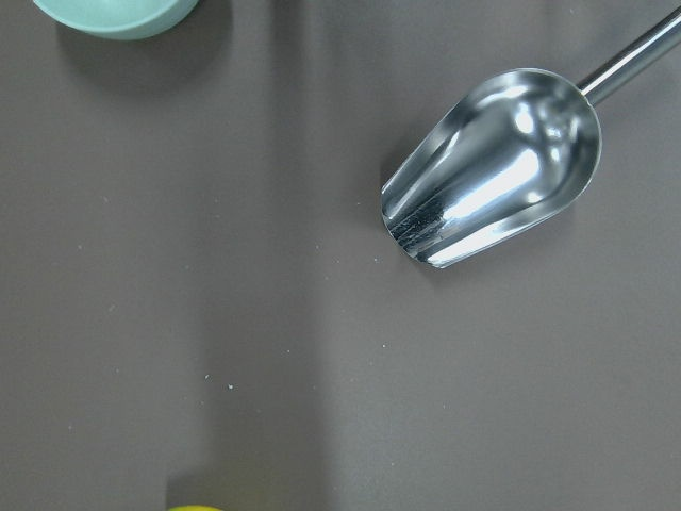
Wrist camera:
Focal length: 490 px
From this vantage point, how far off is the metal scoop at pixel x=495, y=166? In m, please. Approximately 0.329 m
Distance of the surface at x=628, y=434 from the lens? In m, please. Approximately 0.348 m
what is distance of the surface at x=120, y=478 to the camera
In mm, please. Approximately 373 mm
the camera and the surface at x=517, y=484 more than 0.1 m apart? Yep
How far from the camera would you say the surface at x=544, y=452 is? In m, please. Approximately 0.352 m
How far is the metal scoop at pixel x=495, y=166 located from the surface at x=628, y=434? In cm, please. Approximately 21.3 cm
